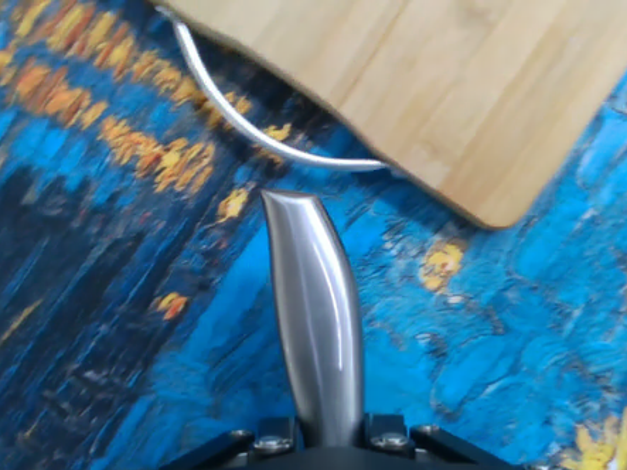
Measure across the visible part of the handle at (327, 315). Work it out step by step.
Physical size ≈ 2.1 cm
Endpoints: (278, 322), (358, 312)
Size in pixels = √((358 - 278)² + (322 - 312)²) = 81 px
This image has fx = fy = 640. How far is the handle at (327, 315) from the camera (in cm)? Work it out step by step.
Depth = focal length × physical size / size in pixels = 640 × 2.1 / 81 = 16.6 cm
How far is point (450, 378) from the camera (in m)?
0.290
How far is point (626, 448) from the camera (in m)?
0.291
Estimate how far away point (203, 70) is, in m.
0.278
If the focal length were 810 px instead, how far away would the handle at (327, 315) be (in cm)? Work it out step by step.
Depth = focal length × physical size / size in pixels = 810 × 2.1 / 81 = 21.0 cm
